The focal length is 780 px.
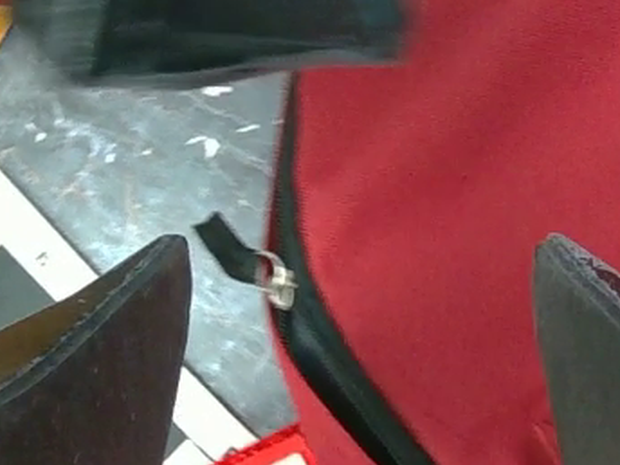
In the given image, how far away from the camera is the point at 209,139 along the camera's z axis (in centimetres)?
32.9

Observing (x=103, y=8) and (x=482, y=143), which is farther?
(x=482, y=143)

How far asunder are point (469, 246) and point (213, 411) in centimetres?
13.6

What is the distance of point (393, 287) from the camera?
0.246 m

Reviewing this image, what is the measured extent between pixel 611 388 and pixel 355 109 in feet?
0.509

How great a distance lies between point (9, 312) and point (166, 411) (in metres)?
0.221

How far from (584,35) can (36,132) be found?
22.5 centimetres

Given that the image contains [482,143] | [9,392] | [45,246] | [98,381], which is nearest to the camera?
[9,392]

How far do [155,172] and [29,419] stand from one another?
0.255 meters

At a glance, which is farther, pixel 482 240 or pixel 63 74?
pixel 482 240

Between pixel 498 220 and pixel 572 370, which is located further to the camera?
pixel 498 220

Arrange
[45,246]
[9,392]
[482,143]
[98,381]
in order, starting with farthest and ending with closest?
[45,246] > [482,143] > [98,381] > [9,392]

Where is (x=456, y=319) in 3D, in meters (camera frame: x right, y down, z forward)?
(0.047, 0.027, 0.246)

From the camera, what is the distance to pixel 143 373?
119 millimetres

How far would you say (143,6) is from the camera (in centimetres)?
11.7

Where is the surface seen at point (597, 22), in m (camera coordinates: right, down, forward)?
(0.093, -0.068, 0.240)

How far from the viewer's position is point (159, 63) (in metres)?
0.123

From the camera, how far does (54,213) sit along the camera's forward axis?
33.4 cm

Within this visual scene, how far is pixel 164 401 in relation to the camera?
0.433 feet

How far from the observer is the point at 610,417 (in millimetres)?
101

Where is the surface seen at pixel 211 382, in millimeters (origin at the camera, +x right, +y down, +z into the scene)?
(-39, 60, 326)

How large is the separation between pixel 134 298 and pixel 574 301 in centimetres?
6.5

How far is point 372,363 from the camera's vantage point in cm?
24.8
